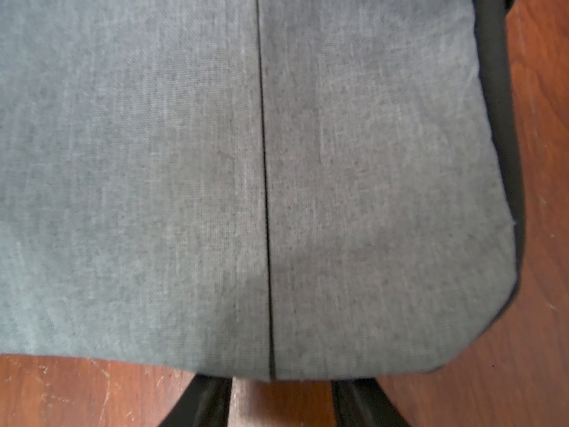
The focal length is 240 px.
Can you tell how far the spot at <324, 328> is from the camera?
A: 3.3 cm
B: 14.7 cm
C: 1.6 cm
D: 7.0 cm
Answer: D
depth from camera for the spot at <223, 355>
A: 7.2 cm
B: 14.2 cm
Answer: A
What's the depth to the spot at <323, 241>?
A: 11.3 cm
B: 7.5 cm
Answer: B
